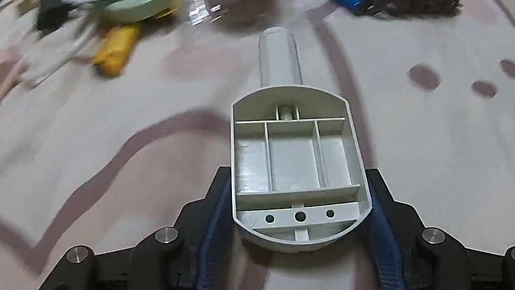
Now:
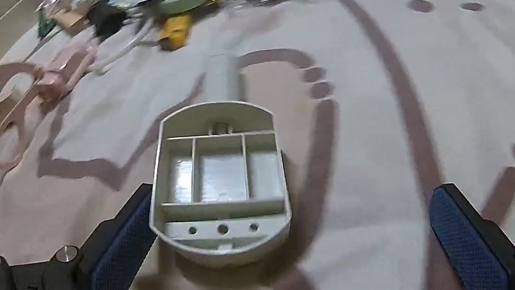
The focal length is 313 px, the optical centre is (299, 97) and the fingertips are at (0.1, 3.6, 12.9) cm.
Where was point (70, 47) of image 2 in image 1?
[2, 48]
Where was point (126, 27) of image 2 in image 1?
[68, 24]
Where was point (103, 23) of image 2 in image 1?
[44, 16]
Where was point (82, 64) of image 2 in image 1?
[10, 75]
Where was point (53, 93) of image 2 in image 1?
out of view
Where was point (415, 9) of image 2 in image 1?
[416, 81]
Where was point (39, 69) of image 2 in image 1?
out of view
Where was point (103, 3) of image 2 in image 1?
out of view
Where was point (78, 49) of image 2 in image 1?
[8, 55]
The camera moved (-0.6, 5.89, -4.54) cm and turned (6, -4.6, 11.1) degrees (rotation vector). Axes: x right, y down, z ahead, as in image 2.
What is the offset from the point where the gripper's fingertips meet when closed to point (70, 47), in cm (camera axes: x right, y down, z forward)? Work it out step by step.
In image 1: (2, 48)
Lens distortion: too large to triangulate
Depth by eye ≈ 19.6 cm
Right of the camera ≈ -18.1 cm
Down from the camera ≈ -3.9 cm
From the fingertips = (right, down, depth) - fingertips = (-18.1, -3.9, 19.6) - (0.1, 3.6, 12.9) = (-18.2, -7.5, 6.7) cm
Between the fingers? no
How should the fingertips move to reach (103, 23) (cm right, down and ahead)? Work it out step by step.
In image 1: (44, 16)
Lens distortion: too large to triangulate
Depth by eye ≈ 22.4 cm
Right of the camera ≈ -16.7 cm
Down from the camera ≈ -6.3 cm
From the fingertips = (right, down, depth) - fingertips = (-16.7, -6.3, 22.4) - (0.1, 3.6, 12.9) = (-16.8, -9.9, 9.5) cm
Between the fingers? no
